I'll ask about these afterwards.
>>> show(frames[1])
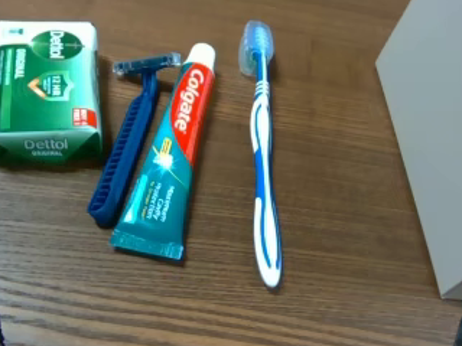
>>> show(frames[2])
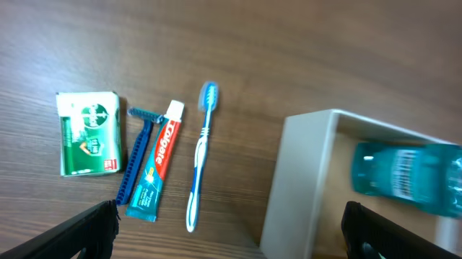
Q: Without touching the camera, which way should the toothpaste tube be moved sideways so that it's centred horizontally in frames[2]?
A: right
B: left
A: A
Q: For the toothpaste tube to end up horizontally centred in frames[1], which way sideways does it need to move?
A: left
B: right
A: B
